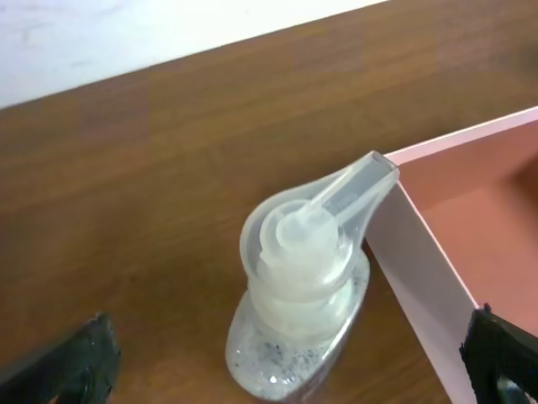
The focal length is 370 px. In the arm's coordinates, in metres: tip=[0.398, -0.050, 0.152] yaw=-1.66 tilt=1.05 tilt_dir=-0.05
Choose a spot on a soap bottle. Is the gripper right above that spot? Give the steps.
Soap bottle: pixel (298, 258)
Spot straight below the gripper: (301, 373)
Offset right in the image ~ 0.003 m
Offset up in the image ~ 0.024 m
Image right, in the arm's axes = (cos(yaw), sin(yaw)) = (cos(-1.66), sin(-1.66)) = (-0.089, -0.996)
Image up, in the arm's axes = (-sin(yaw), cos(yaw)) = (0.996, -0.089)
Move = offset right * image right + offset up * image up = 0.003 * (-0.089, -0.996) + 0.024 * (0.996, -0.089) = (0.024, -0.005) m
Target = tip + move = (0.398, -0.050) + (0.024, -0.005) = (0.422, -0.055) m
Distance to move = sqrt(0.024**2 + (-0.005)**2) = 0.025 m
Lined up (within 0.02 m)? 0.025 >= 0.02, so no
